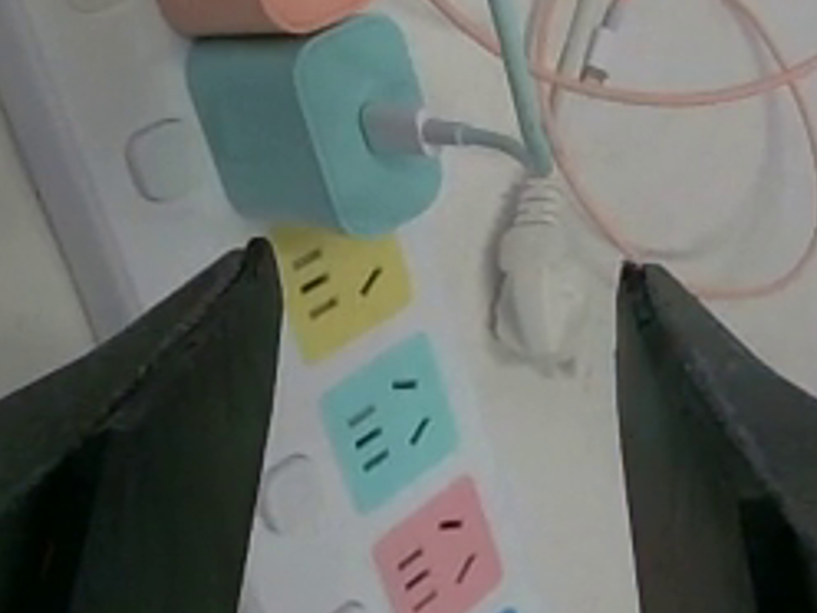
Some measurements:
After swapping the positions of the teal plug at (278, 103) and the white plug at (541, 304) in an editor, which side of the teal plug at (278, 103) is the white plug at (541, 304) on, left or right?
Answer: Left.
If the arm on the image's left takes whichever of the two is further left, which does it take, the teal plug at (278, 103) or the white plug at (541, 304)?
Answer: The teal plug.
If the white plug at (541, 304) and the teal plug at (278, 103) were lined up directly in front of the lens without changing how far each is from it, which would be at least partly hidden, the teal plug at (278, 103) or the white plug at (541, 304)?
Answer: The white plug.
